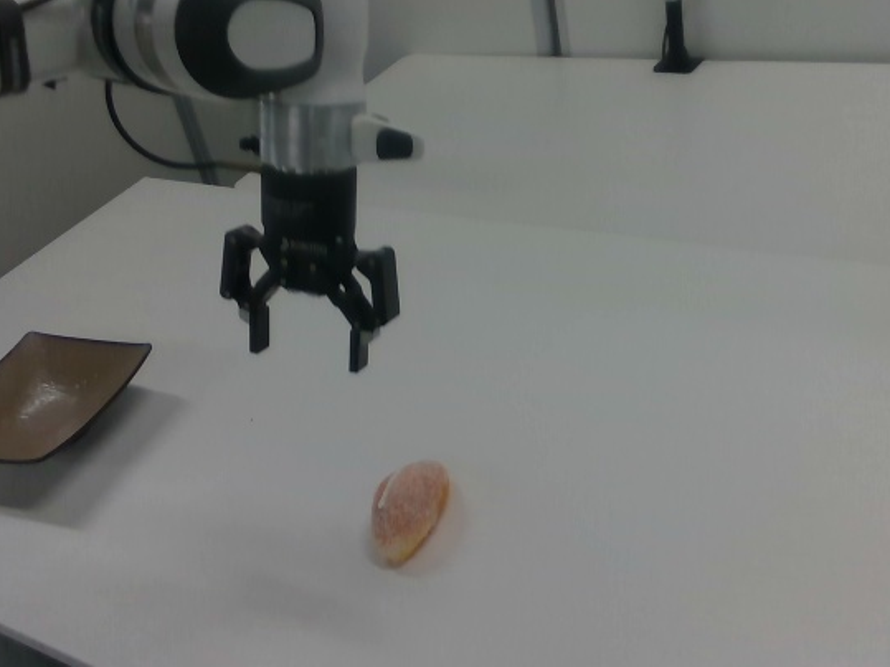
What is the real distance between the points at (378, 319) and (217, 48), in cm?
24.8
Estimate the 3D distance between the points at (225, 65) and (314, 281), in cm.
20.9
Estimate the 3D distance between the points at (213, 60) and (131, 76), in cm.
9.5
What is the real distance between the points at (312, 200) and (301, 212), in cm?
1.3
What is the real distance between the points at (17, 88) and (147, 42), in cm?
9.6
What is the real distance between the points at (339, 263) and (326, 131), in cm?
10.9
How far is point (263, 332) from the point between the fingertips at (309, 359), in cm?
4.6
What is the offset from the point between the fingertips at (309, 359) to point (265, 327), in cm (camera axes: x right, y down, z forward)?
-3.9, -2.6, 1.0
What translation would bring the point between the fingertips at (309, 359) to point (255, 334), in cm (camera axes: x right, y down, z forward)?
-4.5, -2.1, -0.1
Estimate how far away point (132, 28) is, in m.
0.67
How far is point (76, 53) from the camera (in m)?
0.70
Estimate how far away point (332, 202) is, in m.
0.77
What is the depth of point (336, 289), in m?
0.79
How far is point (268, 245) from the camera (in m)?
0.81
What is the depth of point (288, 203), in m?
0.76
